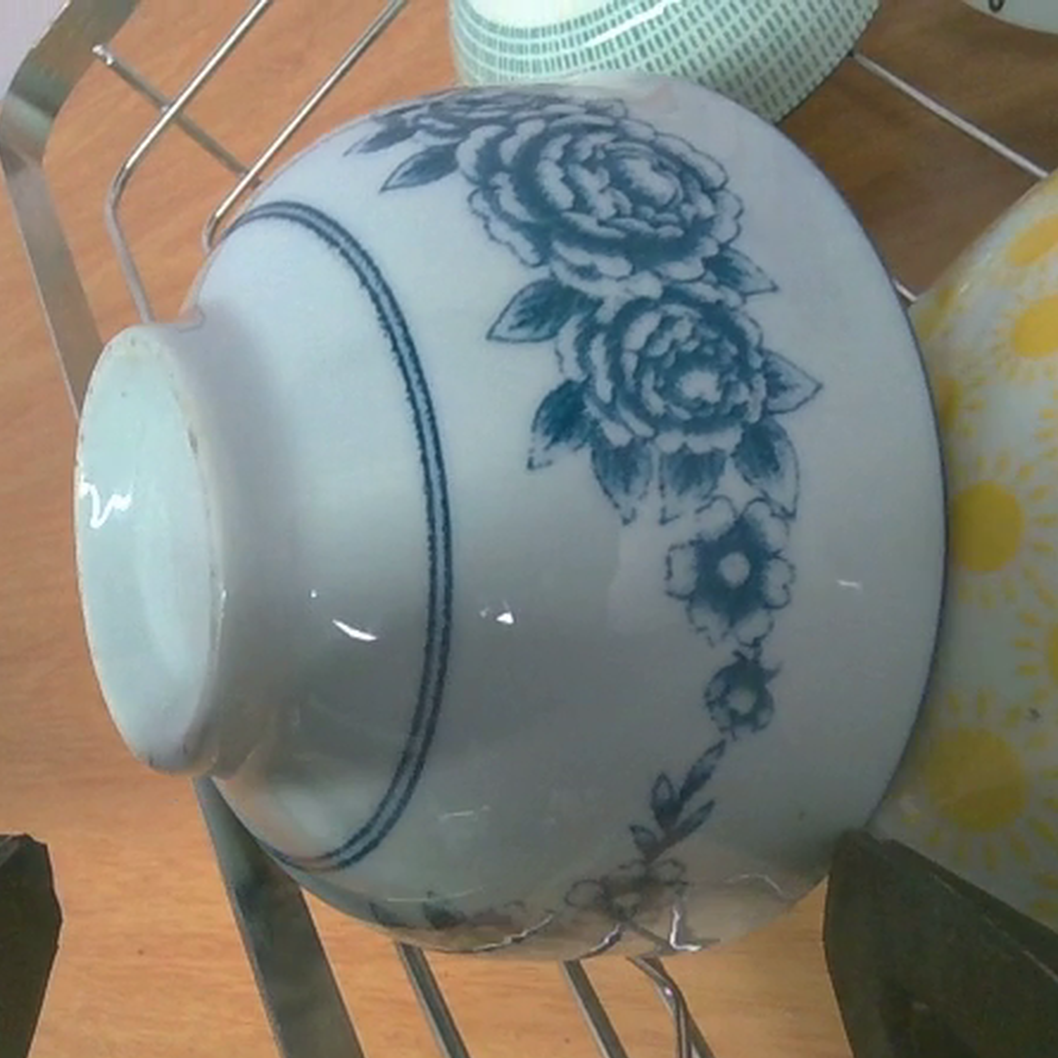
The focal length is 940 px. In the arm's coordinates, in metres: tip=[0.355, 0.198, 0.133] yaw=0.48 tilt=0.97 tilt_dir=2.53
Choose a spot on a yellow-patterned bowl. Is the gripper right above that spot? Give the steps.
Yellow-patterned bowl: pixel (1049, 783)
Where the gripper would land: (443, 895)
Offset right in the image: about 0.055 m
Offset up in the image: about 0.008 m
Image right, in the arm's axes = (cos(yaw), sin(yaw)) = (cos(0.48), sin(0.48)) = (0.887, 0.462)
Image up, in the arm's axes = (-sin(yaw), cos(yaw)) = (-0.462, 0.887)
Move = offset right * image right + offset up * image up = 0.055 * (0.887, 0.462) + 0.008 * (-0.462, 0.887) = (0.045, 0.033) m
Target = tip + move = (0.355, 0.198) + (0.045, 0.033) = (0.400, 0.231) m
Distance to move = sqrt(0.045^2 + 0.033^2) = 0.056 m
Lined up (within 0.02 m)? 0.056 >= 0.02, so no
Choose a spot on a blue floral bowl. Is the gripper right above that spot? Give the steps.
Blue floral bowl: pixel (509, 524)
Where the gripper would land: (443, 895)
Offset right in the image: about 0.024 m
Offset up in the image: about 0.026 m
Image right, in the arm's axes = (cos(yaw), sin(yaw)) = (cos(0.48), sin(0.48)) = (0.887, 0.462)
Image up, in the arm's axes = (-sin(yaw), cos(yaw)) = (-0.462, 0.887)
Move = offset right * image right + offset up * image up = 0.024 * (0.887, 0.462) + 0.026 * (-0.462, 0.887) = (0.009, 0.034) m
Target = tip + move = (0.355, 0.198) + (0.009, 0.034) = (0.364, 0.232) m
Distance to move = sqrt(0.009^2 + 0.034^2) = 0.035 m
Lined up (within 0.02 m)? 0.035 >= 0.02, so no
